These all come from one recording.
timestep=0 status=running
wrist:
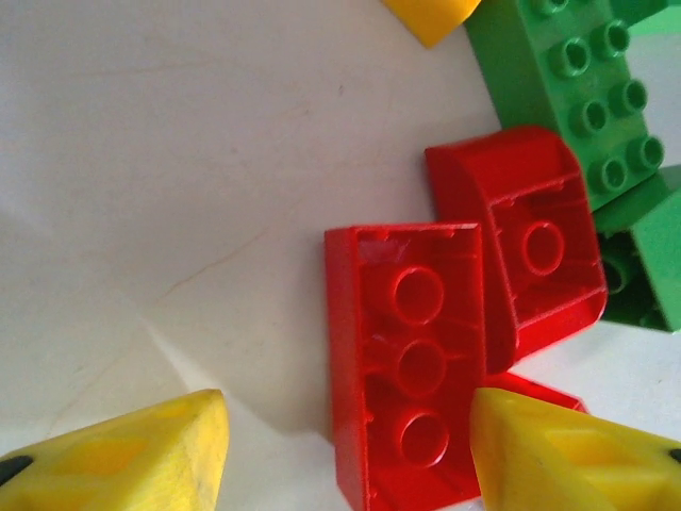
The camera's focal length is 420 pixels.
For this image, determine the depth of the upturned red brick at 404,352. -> around 90 mm
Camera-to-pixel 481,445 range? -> around 86 mm
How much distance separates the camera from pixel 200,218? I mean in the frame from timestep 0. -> around 95 mm
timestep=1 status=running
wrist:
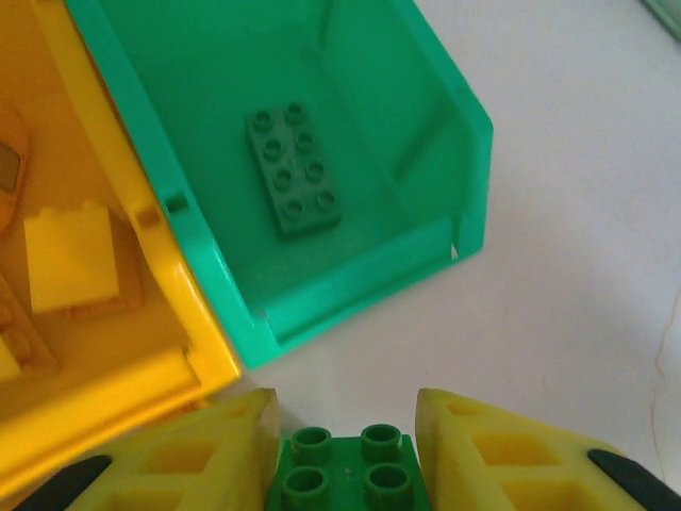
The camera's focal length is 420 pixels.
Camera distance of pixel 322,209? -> around 198 mm
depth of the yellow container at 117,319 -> around 191 mm
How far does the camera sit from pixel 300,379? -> around 201 mm
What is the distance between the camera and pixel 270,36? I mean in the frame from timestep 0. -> around 100 mm
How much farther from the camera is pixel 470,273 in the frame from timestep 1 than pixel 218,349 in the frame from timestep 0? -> 130 mm
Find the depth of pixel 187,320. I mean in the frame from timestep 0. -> around 94 mm
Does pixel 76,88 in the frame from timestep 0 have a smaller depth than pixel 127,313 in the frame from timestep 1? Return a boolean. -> true
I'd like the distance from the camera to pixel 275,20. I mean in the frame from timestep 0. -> around 100 mm
